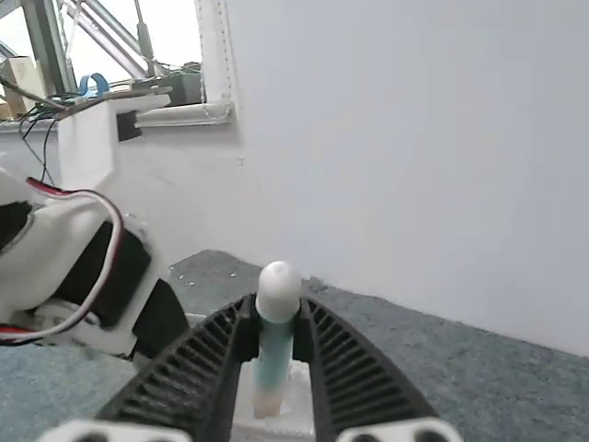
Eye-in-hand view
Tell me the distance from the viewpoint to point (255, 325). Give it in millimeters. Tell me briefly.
Point (255, 325) sits 119 millimeters from the camera.

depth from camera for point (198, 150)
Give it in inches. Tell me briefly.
The distance from the camera to point (198, 150) is 25.9 inches.

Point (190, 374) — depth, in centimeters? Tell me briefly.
The camera is separated from point (190, 374) by 9.0 centimeters.

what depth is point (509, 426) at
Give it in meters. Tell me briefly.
Point (509, 426) has a depth from the camera of 0.324 meters.

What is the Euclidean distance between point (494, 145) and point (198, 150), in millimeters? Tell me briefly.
The vector from point (494, 145) to point (198, 150) has a length of 441 millimeters.

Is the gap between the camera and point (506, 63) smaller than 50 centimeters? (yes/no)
yes

